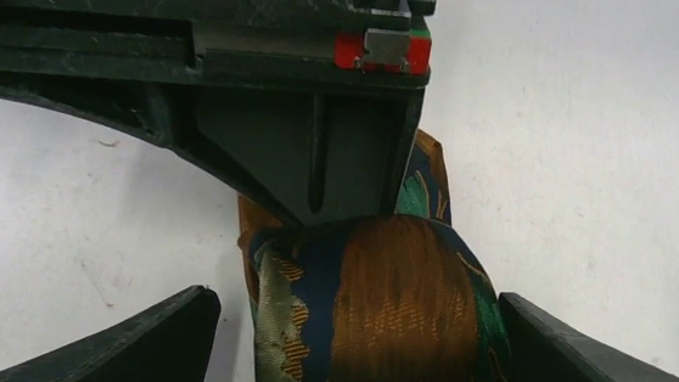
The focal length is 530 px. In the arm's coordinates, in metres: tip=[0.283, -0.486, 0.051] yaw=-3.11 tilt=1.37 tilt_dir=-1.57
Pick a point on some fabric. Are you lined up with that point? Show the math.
Fabric: at (382, 344)
Where the gripper would land if lowered straight down: (340, 339)
Offset right in the image: about 0.004 m
Offset up in the image: about -0.020 m
Image right, in the arm's axes = (cos(yaw), sin(yaw)) = (cos(-3.11), sin(-3.11)) = (-1.000, -0.032)
Image up, in the arm's axes = (-sin(yaw), cos(yaw)) = (0.032, -1.000)
Move = offset right * image right + offset up * image up = 0.004 * (-1.000, -0.032) + (-0.020) * (0.032, -1.000) = (-0.005, 0.020) m
Target = tip + move = (0.283, -0.486) + (-0.005, 0.020) = (0.278, -0.466) m
Distance to move = sqrt((-0.005)^2 + 0.020^2) = 0.021 m
Lined up (within 0.02 m)? 0.021 >= 0.02, so no
